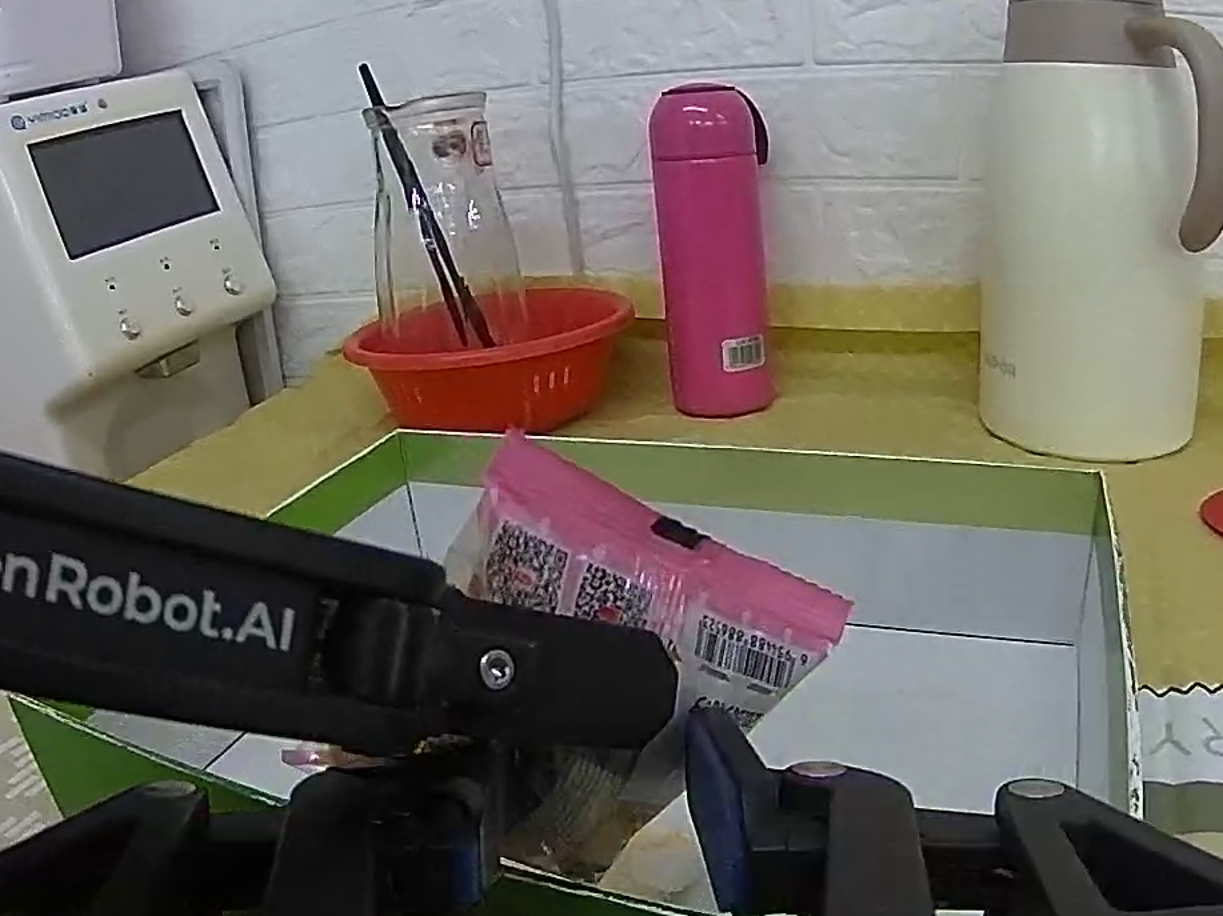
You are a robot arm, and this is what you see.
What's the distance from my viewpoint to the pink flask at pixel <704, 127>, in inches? 22 inches
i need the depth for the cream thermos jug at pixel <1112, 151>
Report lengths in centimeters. 44 centimeters
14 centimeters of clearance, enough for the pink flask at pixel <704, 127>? Yes
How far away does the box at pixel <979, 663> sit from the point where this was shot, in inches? 13 inches
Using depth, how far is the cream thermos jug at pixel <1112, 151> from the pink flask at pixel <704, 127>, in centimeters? 24 centimeters
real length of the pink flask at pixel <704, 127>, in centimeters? 20 centimeters
